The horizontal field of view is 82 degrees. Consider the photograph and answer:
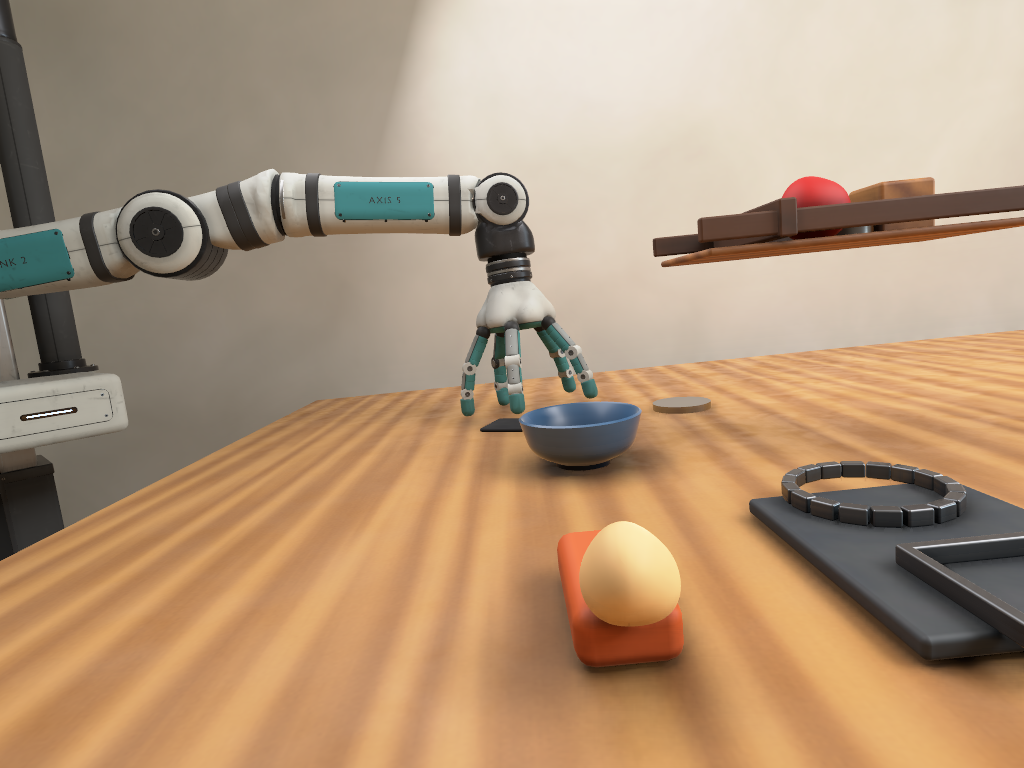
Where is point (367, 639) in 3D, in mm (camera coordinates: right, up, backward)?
(-68, -120, -277)

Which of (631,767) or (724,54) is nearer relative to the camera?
(631,767)

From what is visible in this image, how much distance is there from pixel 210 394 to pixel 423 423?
74.8cm

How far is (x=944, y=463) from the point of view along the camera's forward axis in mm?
438

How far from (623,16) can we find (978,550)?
1261 mm

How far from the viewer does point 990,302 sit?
130.0cm

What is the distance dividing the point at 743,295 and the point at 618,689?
120.7 cm

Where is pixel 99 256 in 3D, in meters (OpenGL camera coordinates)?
(-0.481, 0.149, -0.685)

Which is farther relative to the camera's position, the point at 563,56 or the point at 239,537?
the point at 563,56

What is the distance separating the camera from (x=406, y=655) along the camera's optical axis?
0.261 metres

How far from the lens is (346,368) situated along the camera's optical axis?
4.276 ft

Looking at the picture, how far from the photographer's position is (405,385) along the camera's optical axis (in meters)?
1.310

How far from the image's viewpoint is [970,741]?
0.184 metres

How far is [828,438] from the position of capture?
1.753 feet

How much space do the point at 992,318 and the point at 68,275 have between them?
1.704 meters

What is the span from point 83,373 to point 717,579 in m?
0.920

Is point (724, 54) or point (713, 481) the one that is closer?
point (713, 481)

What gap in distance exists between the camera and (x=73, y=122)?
1227 mm

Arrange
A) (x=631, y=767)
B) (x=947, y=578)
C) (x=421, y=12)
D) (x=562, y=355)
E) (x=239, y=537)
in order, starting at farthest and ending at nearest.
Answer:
(x=421, y=12)
(x=562, y=355)
(x=239, y=537)
(x=947, y=578)
(x=631, y=767)

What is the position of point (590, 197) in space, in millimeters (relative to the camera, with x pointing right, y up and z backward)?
(169, 400, -1260)

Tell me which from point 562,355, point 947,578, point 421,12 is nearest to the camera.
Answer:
point 947,578

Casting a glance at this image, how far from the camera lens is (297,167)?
124.5 centimetres

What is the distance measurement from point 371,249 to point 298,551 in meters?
0.978
